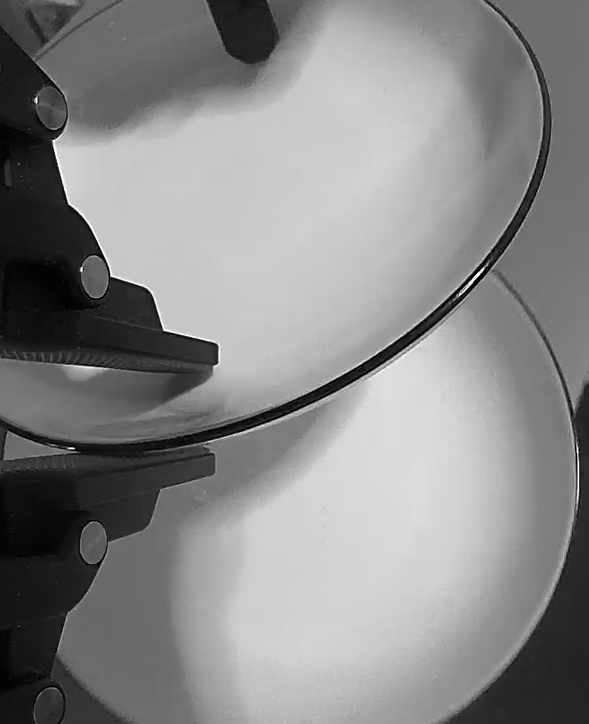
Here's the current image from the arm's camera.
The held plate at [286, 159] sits 14.7 cm from the camera.
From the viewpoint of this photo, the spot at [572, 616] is 32.4 cm away.
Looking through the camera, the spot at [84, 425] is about 11.4 cm away.
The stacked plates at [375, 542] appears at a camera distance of 14.8 cm.
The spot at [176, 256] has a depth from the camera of 14.4 cm.
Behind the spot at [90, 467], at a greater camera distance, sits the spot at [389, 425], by 7.3 cm.
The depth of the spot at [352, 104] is 14.4 cm.
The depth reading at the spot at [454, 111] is 12.5 cm.
